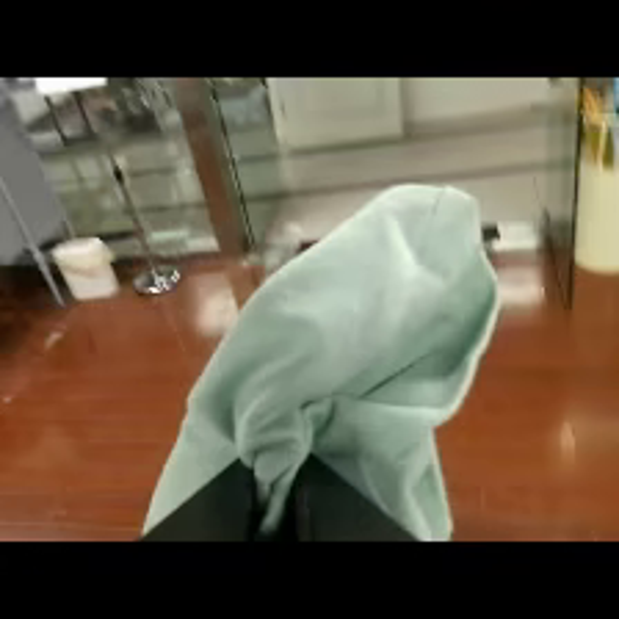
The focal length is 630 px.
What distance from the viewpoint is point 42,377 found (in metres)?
1.216

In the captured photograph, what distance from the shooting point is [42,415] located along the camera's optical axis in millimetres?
1118

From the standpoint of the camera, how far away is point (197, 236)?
5.098 feet

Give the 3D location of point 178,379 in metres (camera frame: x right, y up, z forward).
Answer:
(-0.163, -0.065, 1.138)

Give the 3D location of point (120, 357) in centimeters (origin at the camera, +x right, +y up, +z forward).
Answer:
(-28.7, -2.7, 122.4)

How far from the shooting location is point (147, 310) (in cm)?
134.4

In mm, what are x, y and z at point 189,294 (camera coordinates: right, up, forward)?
(-172, 108, 1372)

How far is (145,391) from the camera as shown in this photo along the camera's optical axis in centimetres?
112.8

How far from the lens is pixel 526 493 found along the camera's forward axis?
827 millimetres

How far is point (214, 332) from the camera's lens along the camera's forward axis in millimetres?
1237

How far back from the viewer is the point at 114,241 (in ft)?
5.196

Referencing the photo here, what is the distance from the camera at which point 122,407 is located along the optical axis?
3.616ft
